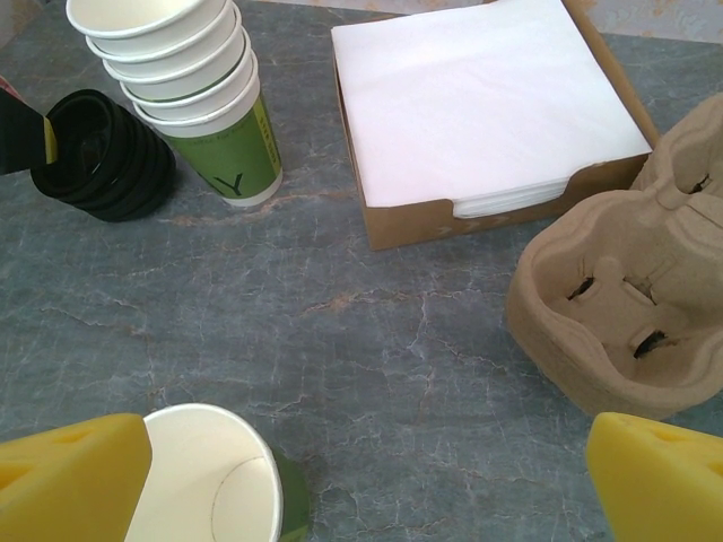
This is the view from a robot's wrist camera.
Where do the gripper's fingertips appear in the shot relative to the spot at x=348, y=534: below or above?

above

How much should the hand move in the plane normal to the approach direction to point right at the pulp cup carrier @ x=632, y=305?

right by 15.3cm / down by 5.8cm

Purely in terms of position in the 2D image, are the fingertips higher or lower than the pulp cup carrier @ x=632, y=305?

lower

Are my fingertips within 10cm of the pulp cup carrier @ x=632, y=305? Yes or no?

no

